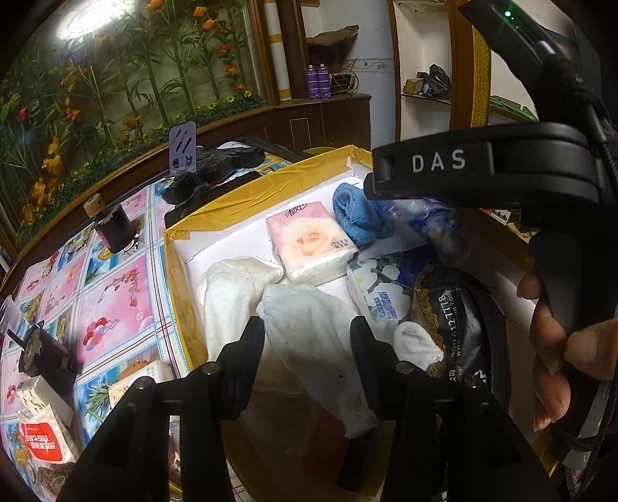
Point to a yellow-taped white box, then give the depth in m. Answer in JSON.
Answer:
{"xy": [247, 200], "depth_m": 0.235}

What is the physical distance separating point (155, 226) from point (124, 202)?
242mm

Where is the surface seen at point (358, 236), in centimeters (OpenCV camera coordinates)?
(3.9, -1.8, 18.1)

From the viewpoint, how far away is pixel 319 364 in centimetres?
11.9

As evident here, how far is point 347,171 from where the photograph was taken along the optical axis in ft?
0.91

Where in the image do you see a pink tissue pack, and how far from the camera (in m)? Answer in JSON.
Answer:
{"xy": [309, 239], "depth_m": 0.185}

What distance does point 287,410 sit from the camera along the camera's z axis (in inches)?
4.81

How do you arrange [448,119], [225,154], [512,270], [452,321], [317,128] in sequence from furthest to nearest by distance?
[317,128] → [448,119] → [225,154] → [512,270] → [452,321]

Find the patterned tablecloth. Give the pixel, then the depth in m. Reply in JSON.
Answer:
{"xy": [111, 292], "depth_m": 0.219}

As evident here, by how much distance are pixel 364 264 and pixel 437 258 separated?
0.06 meters

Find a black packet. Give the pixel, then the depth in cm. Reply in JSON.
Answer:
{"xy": [452, 324], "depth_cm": 9.6}

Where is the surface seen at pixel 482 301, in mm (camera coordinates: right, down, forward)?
(90, 21, 97)

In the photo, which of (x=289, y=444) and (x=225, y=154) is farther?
(x=225, y=154)

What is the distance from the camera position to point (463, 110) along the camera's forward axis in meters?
0.73

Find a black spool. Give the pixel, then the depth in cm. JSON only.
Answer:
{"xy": [113, 228], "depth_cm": 26.1}

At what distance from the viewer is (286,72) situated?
45.40 inches

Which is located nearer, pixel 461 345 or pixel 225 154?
pixel 461 345

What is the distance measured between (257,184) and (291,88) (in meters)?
1.44

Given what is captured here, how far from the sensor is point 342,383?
11.2 centimetres

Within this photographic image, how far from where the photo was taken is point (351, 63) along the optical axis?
117.1 cm

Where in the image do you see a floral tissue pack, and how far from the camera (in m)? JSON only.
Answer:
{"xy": [379, 292], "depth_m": 0.141}

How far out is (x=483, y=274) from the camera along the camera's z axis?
0.16 metres

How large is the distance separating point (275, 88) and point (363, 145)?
2.310ft
